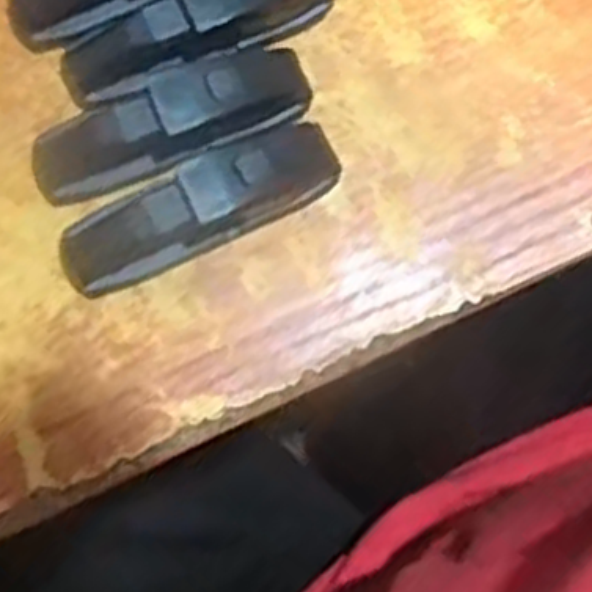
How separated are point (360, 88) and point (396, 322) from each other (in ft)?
0.215

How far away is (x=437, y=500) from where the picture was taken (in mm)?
477

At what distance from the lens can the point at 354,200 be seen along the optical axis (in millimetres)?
306

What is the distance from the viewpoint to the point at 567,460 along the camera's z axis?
46.2 cm

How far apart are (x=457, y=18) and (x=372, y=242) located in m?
0.069

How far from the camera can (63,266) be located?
299mm

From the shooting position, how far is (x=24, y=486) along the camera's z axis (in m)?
0.290

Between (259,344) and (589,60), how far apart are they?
0.401 feet

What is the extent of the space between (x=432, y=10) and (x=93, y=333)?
5.14 inches

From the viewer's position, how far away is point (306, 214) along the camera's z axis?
305 mm

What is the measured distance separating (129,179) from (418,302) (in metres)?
0.084

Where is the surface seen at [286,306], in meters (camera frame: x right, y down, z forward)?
(-0.003, 0.003, 0.302)

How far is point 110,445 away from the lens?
293mm

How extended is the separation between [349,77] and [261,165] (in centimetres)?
4.3

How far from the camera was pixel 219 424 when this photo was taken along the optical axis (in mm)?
296

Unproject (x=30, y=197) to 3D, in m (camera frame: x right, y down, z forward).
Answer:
(-0.072, -0.027, 0.301)

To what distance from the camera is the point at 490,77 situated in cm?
31.4

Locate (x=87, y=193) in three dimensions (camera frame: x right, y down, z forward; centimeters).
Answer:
(-5.6, -2.8, 30.2)
